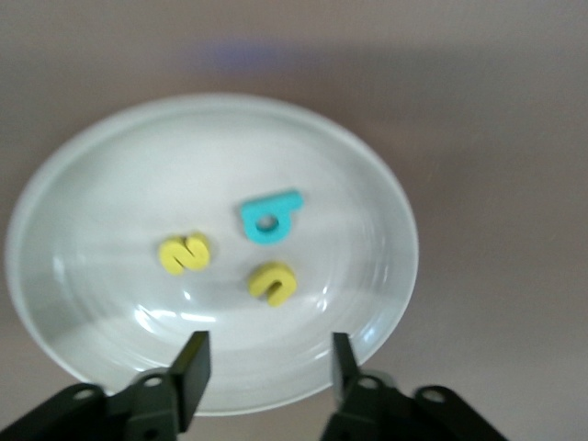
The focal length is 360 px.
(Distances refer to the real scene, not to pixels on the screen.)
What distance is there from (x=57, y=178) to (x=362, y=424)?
143 mm

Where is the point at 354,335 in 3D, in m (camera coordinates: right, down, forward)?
(0.037, 0.073, 0.228)

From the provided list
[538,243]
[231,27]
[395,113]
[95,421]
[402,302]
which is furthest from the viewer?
[538,243]

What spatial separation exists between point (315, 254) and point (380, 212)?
0.04m

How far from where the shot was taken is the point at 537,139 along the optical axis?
0.19 meters

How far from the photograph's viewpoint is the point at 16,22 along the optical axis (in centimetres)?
13.4

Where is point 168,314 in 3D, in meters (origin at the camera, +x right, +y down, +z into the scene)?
(-0.074, 0.054, 0.207)

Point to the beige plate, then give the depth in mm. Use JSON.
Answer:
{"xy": [84, 184], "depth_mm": 153}

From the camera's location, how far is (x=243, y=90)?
158 mm

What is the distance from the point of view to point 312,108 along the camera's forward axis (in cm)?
16.7

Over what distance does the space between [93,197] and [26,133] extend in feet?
0.12

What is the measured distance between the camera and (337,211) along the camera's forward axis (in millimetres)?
190

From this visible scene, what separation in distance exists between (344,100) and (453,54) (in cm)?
5.5

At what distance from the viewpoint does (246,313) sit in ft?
0.71

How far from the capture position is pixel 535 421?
0.35m

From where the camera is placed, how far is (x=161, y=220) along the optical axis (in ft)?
0.58

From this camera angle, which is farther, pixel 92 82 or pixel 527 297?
pixel 527 297

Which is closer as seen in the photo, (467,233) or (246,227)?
(246,227)
